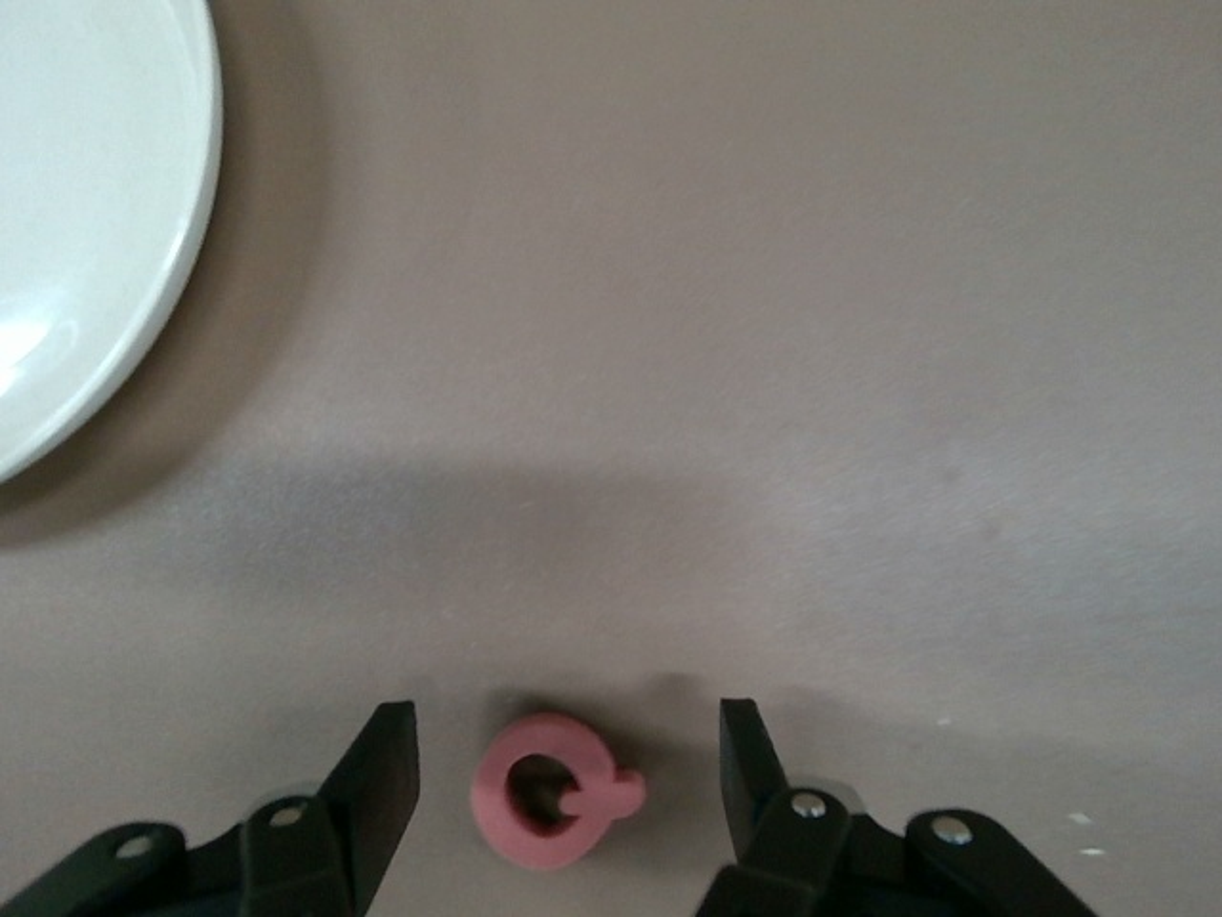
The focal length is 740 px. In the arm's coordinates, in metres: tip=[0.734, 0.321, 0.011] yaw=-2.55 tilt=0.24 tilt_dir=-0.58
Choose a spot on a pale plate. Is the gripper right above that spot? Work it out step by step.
Pale plate: at (107, 81)
Where the gripper would land: (569, 726)
Gap right in the image ~ -0.118 m
Gap up in the image ~ 0.160 m
Image right, in the arm's axes = (cos(yaw), sin(yaw)) = (cos(-2.55), sin(-2.55)) = (-0.830, -0.558)
Image up, in the arm's axes = (-sin(yaw), cos(yaw)) = (0.558, -0.830)
Move = gap right * image right + gap up * image up = -0.118 * (-0.830, -0.558) + 0.160 * (0.558, -0.830) = (0.187, -0.067) m
New position = tip + move = (0.734, 0.321) + (0.187, -0.067) = (0.921, 0.254) m
Length of the move = sqrt(0.187**2 + (-0.067)**2) = 0.199 m
Lined up (within 0.02 m)? 0.199 >= 0.02, so no
